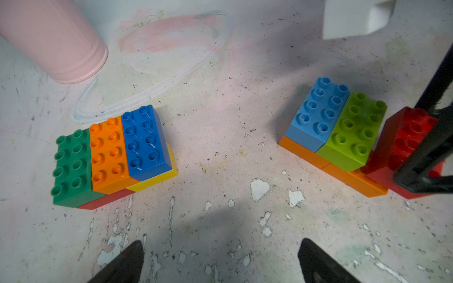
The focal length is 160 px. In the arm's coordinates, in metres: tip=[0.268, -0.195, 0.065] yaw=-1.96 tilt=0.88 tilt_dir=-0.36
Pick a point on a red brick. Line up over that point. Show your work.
Red brick: at (407, 132)
Going straight down, the gripper lands at: (223, 235)
Gap right in the image: about 0.145 m
Gap up in the image: about 0.069 m
Image right, in the arm's axes = (cos(yaw), sin(yaw)) = (cos(-1.96), sin(-1.96)) = (-0.379, -0.925)
Image up, in the arm's axes = (-sin(yaw), cos(yaw)) = (0.925, -0.379)
Move = gap right * image right + gap up * image up = 0.145 * (-0.379, -0.925) + 0.069 * (0.925, -0.379) = (0.009, -0.160) m
New position = tip + move = (0.268, -0.195) + (0.009, -0.160) = (0.277, -0.355) m
Distance to move = sqrt(0.009^2 + (-0.160)^2) = 0.160 m
Lined up already (within 0.02 m)? 0.160 >= 0.02, so no
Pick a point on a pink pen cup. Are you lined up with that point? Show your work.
Pink pen cup: at (54, 42)
Going straight down, the gripper lands at: (223, 235)
Gap right in the image: about -0.201 m
Gap up in the image: about 0.198 m
Image right, in the arm's axes = (cos(yaw), sin(yaw)) = (cos(-1.96), sin(-1.96)) = (-0.379, -0.925)
Image up, in the arm's axes = (-sin(yaw), cos(yaw)) = (0.925, -0.379)
Move = gap right * image right + gap up * image up = -0.201 * (-0.379, -0.925) + 0.198 * (0.925, -0.379) = (0.259, 0.111) m
New position = tip + move = (0.268, -0.195) + (0.259, 0.111) = (0.527, -0.084) m
Distance to move = sqrt(0.259^2 + 0.111^2) = 0.282 m
Lined up (within 0.02 m)? 0.282 >= 0.02, so no
